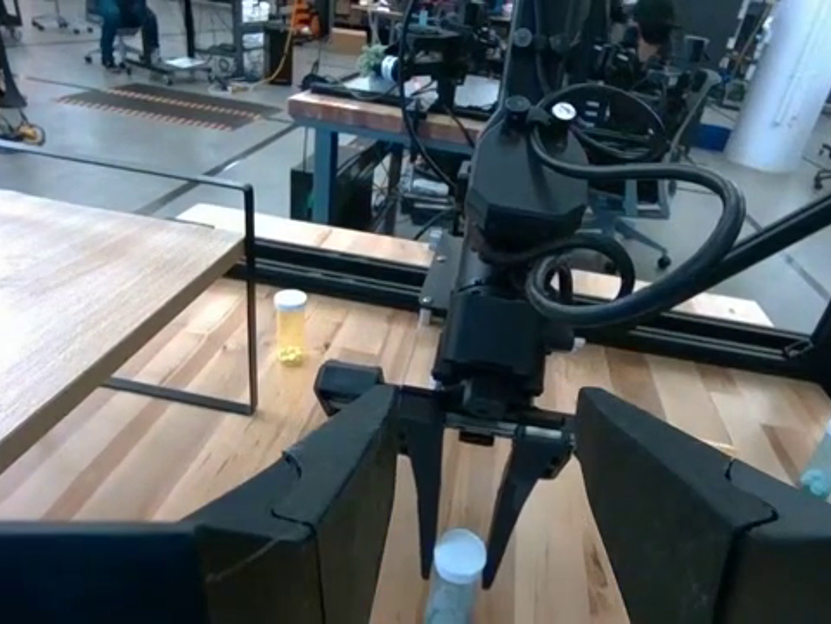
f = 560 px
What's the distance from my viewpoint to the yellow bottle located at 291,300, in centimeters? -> 46.5
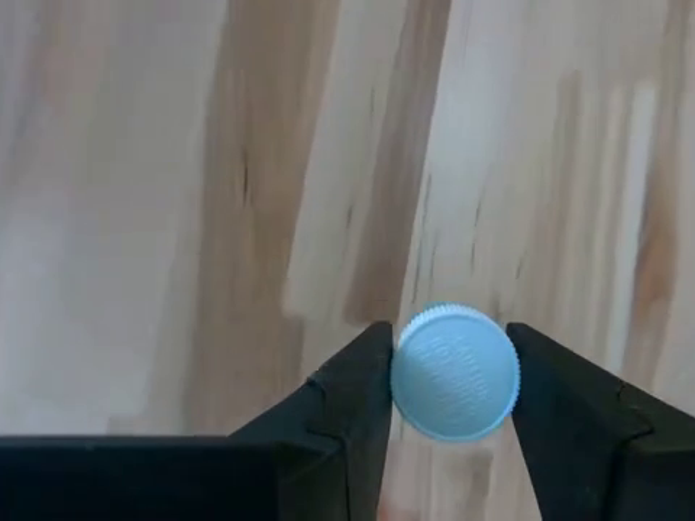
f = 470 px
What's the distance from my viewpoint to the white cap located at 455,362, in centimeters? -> 9.0
